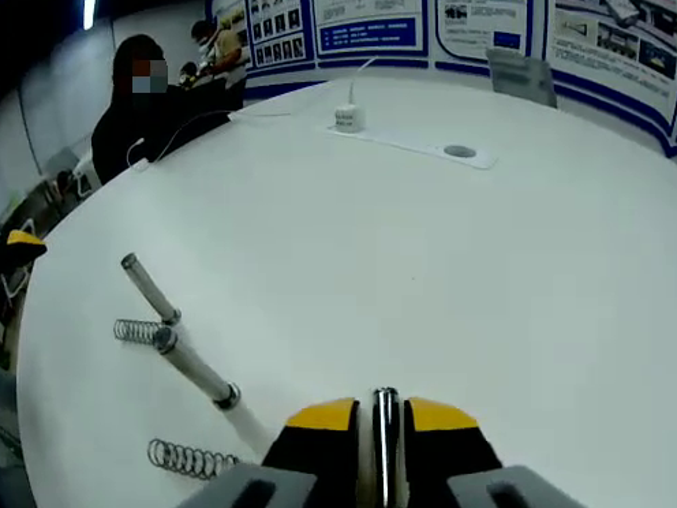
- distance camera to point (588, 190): 23.3 centimeters
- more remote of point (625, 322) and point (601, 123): point (601, 123)
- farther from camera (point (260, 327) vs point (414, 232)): point (414, 232)
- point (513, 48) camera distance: 124.0 centimeters
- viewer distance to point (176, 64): 311.3 centimeters
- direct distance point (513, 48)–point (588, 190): 180.8 centimeters
